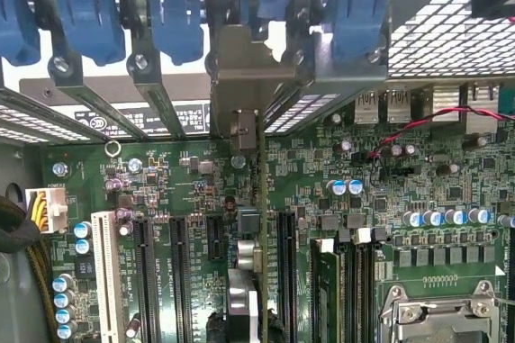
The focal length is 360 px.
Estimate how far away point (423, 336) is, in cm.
21.4
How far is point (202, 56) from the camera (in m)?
0.09
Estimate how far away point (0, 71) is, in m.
0.09
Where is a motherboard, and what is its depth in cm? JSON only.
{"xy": [387, 248], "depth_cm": 21.1}
